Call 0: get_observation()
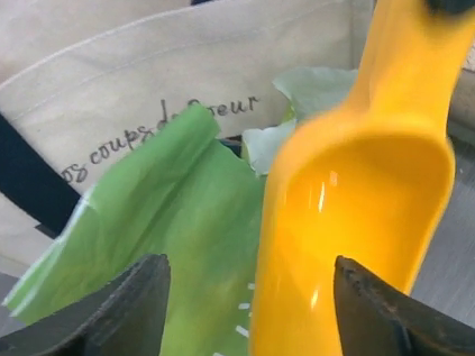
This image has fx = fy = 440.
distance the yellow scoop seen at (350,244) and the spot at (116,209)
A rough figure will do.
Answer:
9 centimetres
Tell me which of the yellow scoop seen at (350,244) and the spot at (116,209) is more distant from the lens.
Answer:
The spot at (116,209)
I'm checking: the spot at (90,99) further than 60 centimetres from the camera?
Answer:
No
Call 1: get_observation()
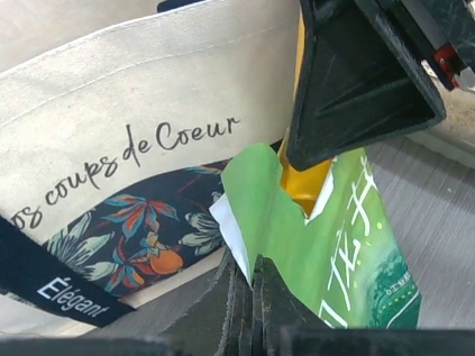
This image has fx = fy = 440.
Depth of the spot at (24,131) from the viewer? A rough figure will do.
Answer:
25 centimetres
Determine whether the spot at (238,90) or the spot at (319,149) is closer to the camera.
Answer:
The spot at (319,149)
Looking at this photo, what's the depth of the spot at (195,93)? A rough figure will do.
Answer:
25 centimetres
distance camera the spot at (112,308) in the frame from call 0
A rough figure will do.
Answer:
10 centimetres
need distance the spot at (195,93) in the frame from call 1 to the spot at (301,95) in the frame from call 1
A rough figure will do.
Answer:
8 centimetres
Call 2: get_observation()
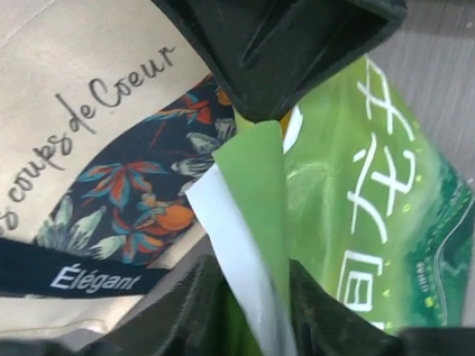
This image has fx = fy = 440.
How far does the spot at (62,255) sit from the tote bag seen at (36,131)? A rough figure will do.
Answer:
9 centimetres
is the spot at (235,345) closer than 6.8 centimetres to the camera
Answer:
No
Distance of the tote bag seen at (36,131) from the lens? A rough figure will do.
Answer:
25 centimetres
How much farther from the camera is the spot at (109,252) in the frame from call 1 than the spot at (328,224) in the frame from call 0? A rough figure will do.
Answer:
18 centimetres
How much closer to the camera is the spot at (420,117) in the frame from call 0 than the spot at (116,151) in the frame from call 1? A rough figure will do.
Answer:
16 centimetres
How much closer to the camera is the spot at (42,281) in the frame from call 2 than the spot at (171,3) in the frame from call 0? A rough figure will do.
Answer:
11 centimetres
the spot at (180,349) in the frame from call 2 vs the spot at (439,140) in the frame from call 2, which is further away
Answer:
The spot at (439,140) in the frame from call 2
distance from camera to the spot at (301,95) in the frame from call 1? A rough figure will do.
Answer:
19 centimetres
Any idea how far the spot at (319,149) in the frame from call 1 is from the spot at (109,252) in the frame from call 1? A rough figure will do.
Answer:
19 centimetres
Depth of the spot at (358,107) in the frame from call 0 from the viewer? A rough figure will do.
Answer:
12 centimetres
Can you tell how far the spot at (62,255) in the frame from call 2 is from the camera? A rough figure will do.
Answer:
30 centimetres
